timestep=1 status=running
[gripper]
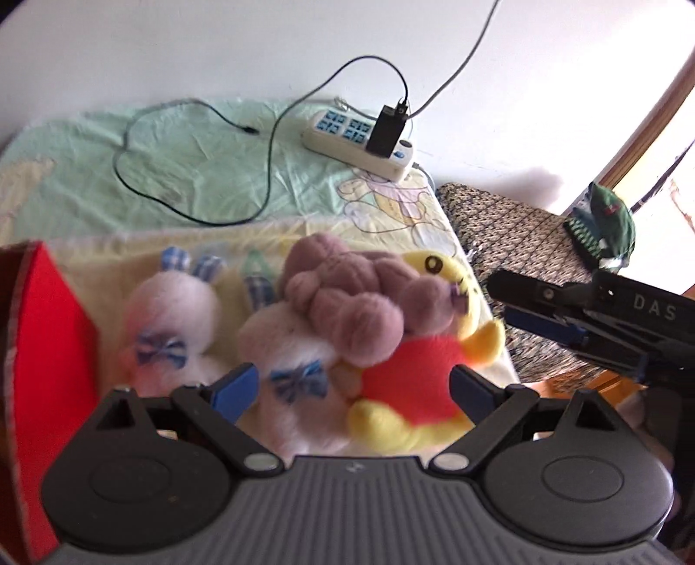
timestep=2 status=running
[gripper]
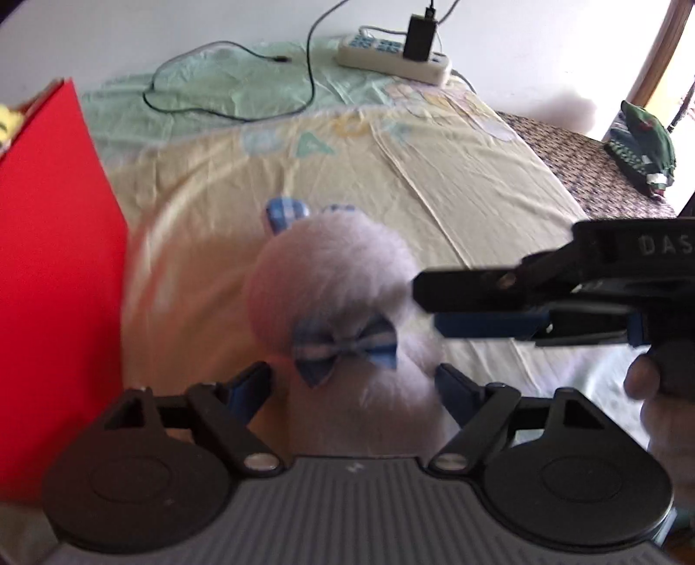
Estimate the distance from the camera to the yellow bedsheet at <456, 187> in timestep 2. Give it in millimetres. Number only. 263
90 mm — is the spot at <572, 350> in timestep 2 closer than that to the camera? Nope
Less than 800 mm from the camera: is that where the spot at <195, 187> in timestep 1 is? Yep
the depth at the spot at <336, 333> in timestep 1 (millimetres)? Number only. 186
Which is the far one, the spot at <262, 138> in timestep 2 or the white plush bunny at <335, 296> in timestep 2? spot at <262, 138> in timestep 2
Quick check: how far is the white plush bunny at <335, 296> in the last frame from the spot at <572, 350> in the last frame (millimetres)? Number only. 182
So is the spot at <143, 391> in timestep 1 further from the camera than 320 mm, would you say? Nope
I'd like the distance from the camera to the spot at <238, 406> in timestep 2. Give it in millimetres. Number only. 104
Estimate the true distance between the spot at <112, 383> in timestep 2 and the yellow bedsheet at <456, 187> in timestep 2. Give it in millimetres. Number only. 290
